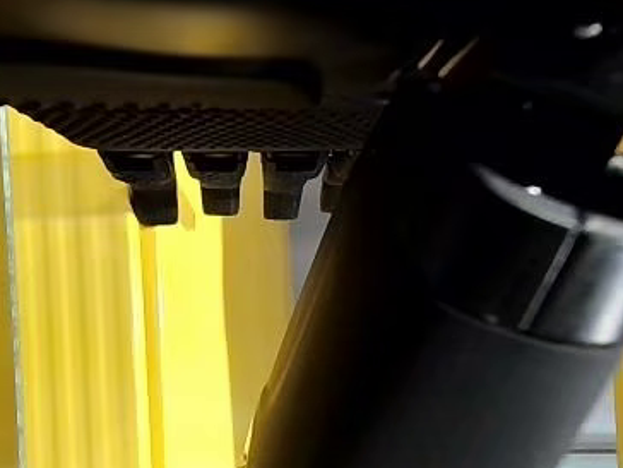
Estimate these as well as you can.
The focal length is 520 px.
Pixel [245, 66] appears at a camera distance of 6.0 centimetres.
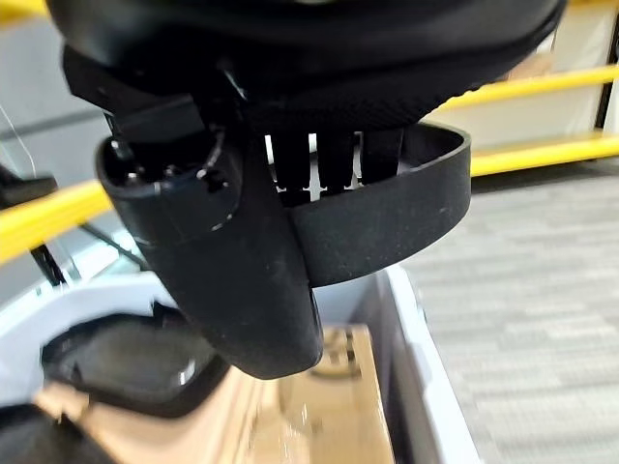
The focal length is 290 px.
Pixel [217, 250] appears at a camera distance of 6.5 centimetres.
